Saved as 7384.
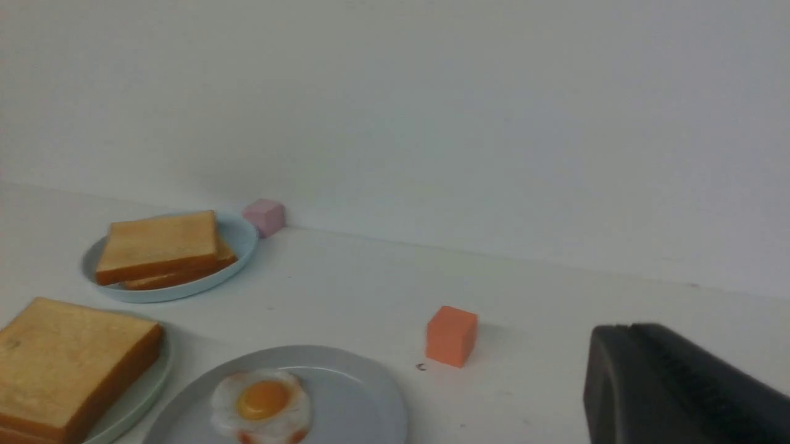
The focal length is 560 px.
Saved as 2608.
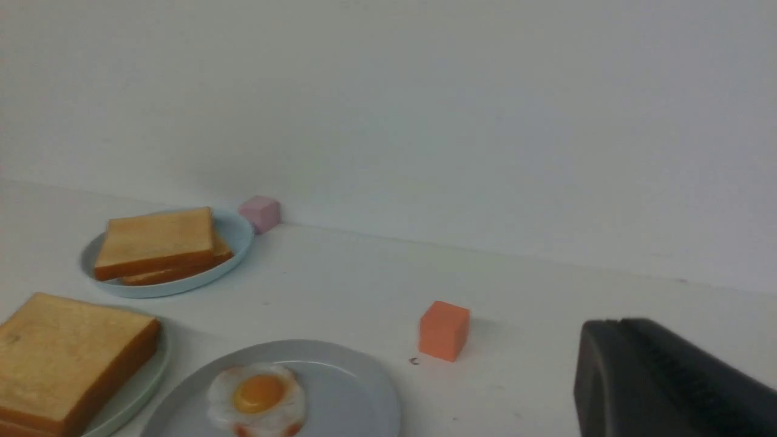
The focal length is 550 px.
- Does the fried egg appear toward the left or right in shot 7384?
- Left
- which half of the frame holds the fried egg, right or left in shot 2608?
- Left
